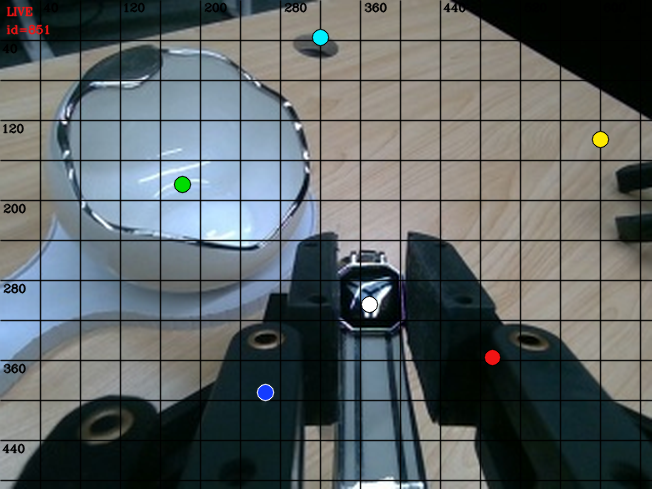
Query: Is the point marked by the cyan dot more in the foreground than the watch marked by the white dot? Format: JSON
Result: {"answer": false}
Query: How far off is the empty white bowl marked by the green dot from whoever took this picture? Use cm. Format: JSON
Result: {"answer_cm": 27}
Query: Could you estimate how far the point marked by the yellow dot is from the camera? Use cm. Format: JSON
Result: {"answer_cm": 44}
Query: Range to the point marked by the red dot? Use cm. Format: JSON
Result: {"answer_cm": 7}
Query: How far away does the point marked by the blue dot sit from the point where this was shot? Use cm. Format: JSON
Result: {"answer_cm": 6}
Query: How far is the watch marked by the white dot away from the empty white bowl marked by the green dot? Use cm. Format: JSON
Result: {"answer_cm": 20}
